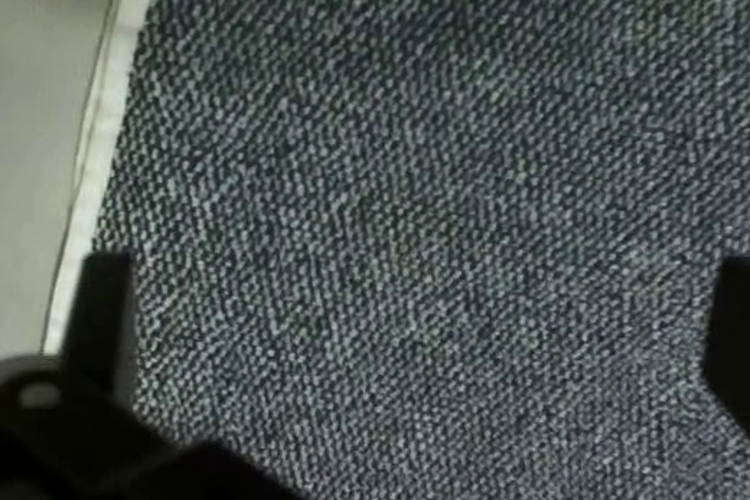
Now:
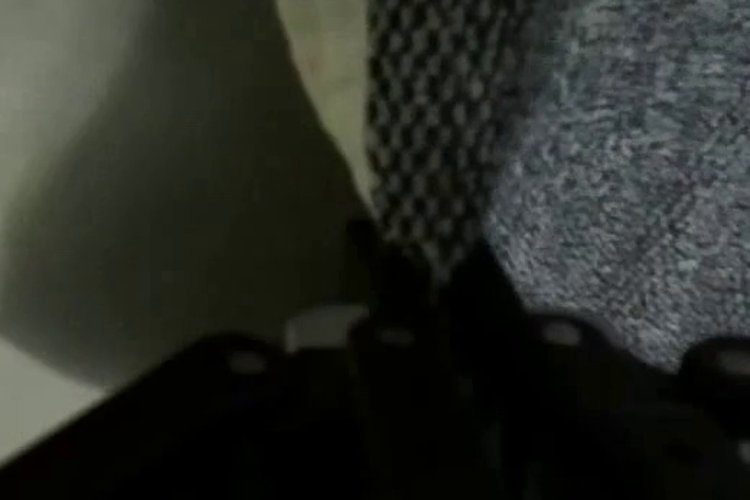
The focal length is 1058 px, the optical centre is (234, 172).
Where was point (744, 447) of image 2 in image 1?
on the gripper
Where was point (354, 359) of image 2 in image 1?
on the gripper
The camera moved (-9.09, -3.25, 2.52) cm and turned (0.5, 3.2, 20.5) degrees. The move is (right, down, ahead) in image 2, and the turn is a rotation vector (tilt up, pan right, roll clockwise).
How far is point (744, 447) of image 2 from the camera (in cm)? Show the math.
Match in image 1: it moves with the camera, so can't triangulate
Depth by eye: about 11.5 cm
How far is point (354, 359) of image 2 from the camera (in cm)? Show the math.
Match in image 1: it moves with the camera, so can't triangulate
Depth by eye: about 12.2 cm
